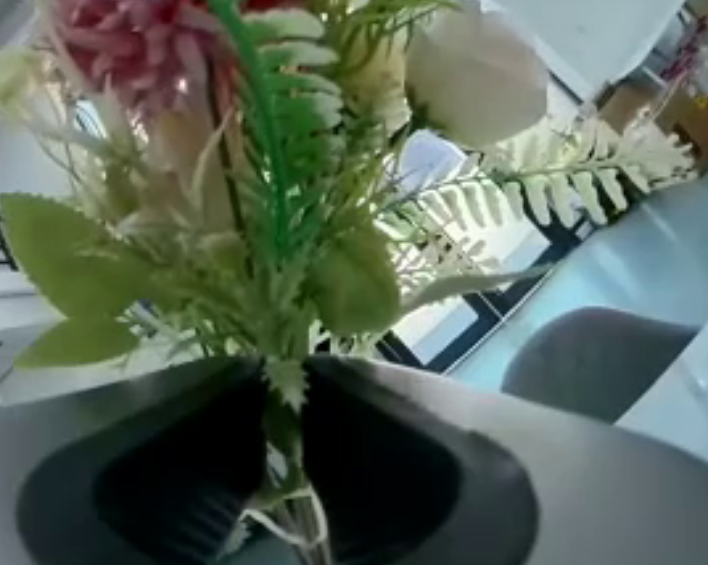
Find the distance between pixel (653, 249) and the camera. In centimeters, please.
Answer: 271.8 centimeters
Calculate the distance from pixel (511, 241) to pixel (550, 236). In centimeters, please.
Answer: 31.5 centimeters
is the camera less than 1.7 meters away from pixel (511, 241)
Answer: No
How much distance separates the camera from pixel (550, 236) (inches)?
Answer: 119.0 inches
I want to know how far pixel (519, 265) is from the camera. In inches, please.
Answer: 121.1 inches
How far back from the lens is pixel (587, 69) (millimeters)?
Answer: 2665 millimeters
